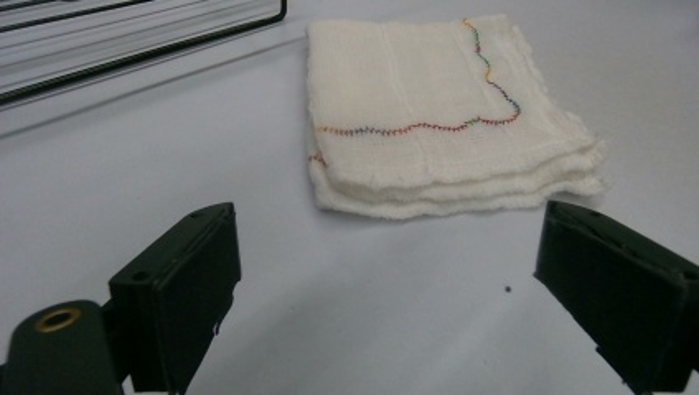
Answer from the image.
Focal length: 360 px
### What depth does the camera see the spot at pixel <60, 155> at? Measure in metres. Just the number.
0.165

### What depth does the camera see the cloth seen at <437, 116> at? Measure in metres. Just the number.
0.183

### What depth does the camera see the spot at pixel <168, 55> at? Measure in metres. Just the number.
0.218

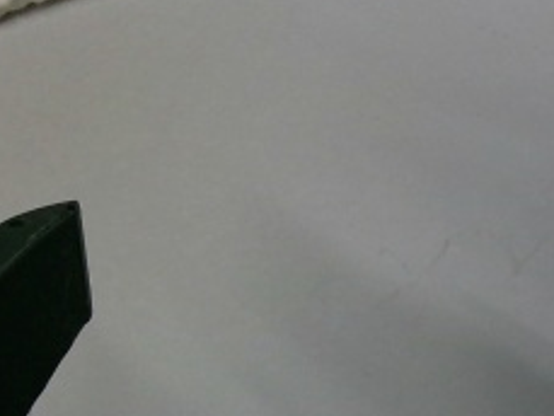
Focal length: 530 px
### What depth does the camera see the spot at pixel <90, 10> at? Measure in metres. Just the number.
0.253

### What depth does the camera see the spot at pixel <453, 407> at? Measure in metres. Just the number.
0.120

### What depth does the camera see the spot at pixel <107, 257> at? Measure in metres. Just the number.
0.167

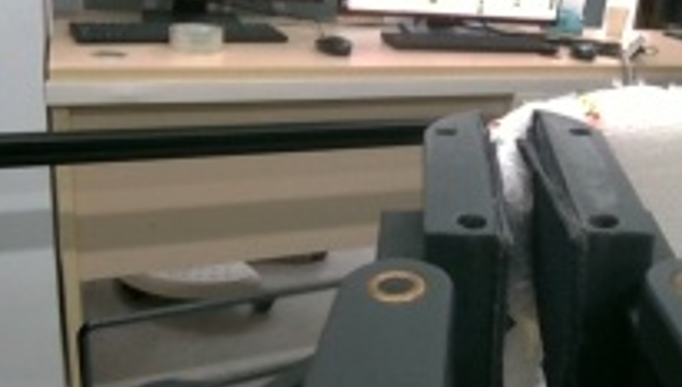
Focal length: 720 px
### What depth does the camera see the spot at pixel <488, 90> at? Measure in metres. Just the number.
1.558

### What depth does the camera see the spot at pixel <173, 302> at? Measure in metres. Just the number.
1.972

### What depth does the camera see the spot at pixel <130, 253> at? Measure in metres. Just the number.
1.471

